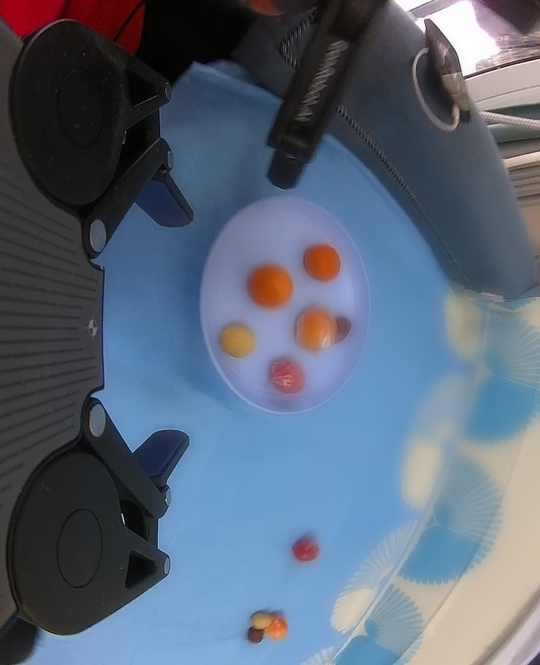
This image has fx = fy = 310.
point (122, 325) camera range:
209 millimetres
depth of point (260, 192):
272 millimetres
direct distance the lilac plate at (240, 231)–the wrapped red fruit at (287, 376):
132 millimetres
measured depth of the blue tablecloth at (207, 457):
251 millimetres
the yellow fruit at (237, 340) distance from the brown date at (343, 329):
125 millimetres
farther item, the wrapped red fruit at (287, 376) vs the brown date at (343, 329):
The brown date
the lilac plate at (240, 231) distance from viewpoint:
256 millimetres
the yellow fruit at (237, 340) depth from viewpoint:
243 millimetres
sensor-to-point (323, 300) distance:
317 millimetres
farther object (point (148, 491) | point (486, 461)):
Point (486, 461)
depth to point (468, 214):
358 millimetres
